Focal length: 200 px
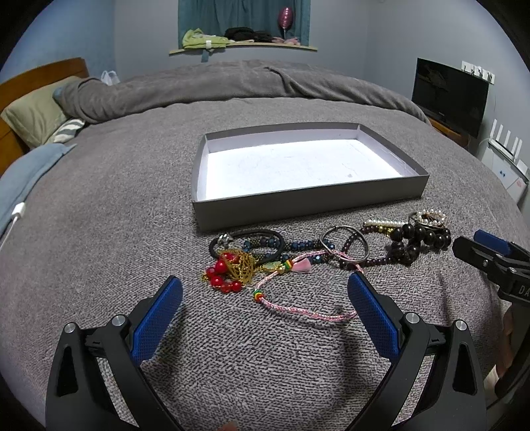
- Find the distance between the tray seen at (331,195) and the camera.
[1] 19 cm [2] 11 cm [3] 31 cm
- [1] 19 cm
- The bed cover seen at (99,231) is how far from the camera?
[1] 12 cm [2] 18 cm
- [2] 18 cm
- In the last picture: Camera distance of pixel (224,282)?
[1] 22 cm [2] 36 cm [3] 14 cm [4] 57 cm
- [3] 14 cm
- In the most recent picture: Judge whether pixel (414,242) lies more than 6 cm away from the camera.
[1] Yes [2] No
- [1] Yes
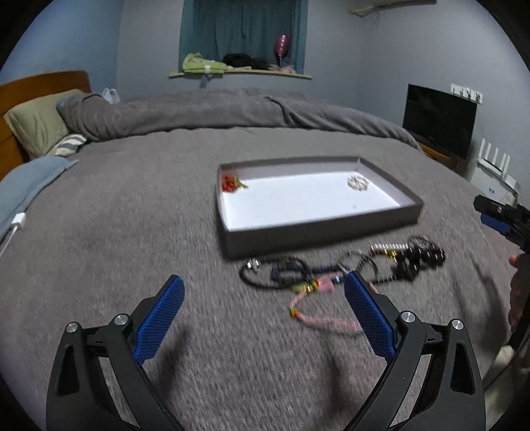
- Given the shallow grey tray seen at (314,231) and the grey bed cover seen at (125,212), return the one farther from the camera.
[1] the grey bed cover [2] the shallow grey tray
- [1] the grey bed cover
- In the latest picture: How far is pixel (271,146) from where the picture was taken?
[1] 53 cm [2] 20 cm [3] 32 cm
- [1] 53 cm
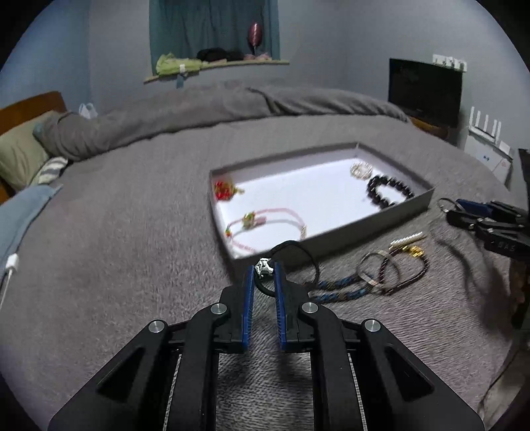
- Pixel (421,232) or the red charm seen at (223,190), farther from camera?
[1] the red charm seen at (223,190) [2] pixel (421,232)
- [1] the red charm seen at (223,190)
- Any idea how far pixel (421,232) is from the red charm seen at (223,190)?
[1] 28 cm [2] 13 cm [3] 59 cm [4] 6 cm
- [1] 28 cm
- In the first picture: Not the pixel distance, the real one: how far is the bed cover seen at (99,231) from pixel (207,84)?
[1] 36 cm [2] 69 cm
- [2] 69 cm
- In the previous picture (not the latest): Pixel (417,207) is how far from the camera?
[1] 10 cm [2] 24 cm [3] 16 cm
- [2] 24 cm
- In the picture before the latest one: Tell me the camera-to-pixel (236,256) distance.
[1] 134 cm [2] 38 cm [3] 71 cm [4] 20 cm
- [4] 20 cm
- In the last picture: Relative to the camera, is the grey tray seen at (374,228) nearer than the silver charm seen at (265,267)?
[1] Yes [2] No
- [2] No
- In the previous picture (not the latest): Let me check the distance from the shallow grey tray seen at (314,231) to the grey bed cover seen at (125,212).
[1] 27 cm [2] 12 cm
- [1] 27 cm
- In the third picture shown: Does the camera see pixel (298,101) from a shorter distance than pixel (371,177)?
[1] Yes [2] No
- [2] No
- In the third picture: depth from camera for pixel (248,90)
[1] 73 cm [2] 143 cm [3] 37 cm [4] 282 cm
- [1] 73 cm
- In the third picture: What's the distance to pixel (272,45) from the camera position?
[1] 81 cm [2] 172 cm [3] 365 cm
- [2] 172 cm
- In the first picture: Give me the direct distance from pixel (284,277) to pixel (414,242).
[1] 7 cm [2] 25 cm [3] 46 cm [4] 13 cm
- [4] 13 cm
